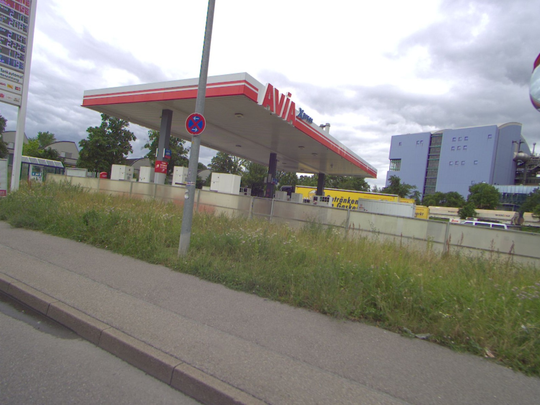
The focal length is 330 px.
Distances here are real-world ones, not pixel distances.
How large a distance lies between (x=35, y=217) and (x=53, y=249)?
2653 millimetres

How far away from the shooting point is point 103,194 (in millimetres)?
14394

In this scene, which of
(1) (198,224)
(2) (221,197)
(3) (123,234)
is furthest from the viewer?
(2) (221,197)

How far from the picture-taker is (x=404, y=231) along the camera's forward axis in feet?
29.8

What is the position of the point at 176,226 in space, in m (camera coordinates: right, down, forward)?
(-2.29, 0.57, 8.02)

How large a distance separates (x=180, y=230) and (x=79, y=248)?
6.91ft

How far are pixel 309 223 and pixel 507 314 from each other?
580 centimetres

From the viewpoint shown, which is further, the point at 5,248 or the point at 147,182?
the point at 147,182

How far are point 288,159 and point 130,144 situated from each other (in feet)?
146

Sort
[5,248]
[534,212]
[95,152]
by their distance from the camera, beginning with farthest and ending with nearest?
[534,212]
[95,152]
[5,248]

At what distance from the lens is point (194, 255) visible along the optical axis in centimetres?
636

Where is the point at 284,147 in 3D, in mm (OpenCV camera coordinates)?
(911, -3567, 22801)

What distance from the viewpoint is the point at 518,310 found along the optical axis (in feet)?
13.8

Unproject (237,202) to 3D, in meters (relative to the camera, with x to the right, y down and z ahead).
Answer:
(-1.32, 0.00, 13.34)

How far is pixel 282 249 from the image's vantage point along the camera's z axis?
6.28 meters

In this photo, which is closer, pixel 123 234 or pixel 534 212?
pixel 123 234

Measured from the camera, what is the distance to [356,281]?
196 inches

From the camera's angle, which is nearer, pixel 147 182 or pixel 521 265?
pixel 521 265

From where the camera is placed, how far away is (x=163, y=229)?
7.05 metres

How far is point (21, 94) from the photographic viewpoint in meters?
14.1

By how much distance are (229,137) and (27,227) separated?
14.7 metres

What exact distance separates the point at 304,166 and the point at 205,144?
31.0ft

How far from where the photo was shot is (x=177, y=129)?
816 inches
